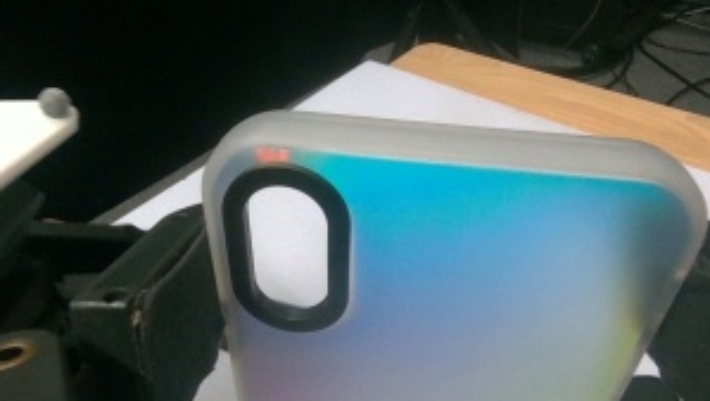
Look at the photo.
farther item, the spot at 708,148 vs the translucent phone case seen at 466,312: the spot at 708,148
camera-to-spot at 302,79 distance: 1449 millimeters
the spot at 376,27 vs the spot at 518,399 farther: the spot at 376,27
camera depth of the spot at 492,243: 69 millimeters
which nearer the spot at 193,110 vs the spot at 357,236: the spot at 357,236
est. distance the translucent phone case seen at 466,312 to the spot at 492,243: 12 millimeters
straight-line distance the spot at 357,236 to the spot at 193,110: 1232 millimeters
